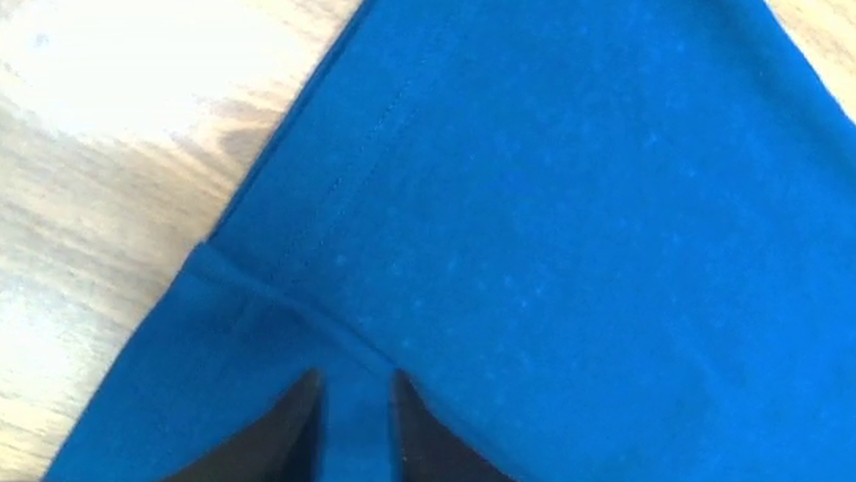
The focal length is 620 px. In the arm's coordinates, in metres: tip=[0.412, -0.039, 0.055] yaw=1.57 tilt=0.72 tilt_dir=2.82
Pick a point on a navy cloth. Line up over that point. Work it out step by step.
Navy cloth: pixel (562, 186)
Going straight down, the gripper lands at: (326, 345)
Error right in the image ≈ 0.074 m
Error up in the image ≈ 0.046 m
Image right, in the arm's axes = (cos(yaw), sin(yaw)) = (cos(1.57), sin(1.57)) = (0.001, 1.000)
Image up, in the arm's axes = (-sin(yaw), cos(yaw)) = (-1.000, 0.001)
Move = error right × image right + error up × image up = 0.074 × (0.001, 1.000) + 0.046 × (-1.000, 0.001) = (-0.046, 0.074) m
Target = tip + move = (0.412, -0.039) + (-0.046, 0.074) = (0.366, 0.035) m
Length of the move = √((-0.046)² + 0.074²) = 0.087 m
Lined up before the move (within 0.02 m)? 0.087 ≥ 0.02, so no
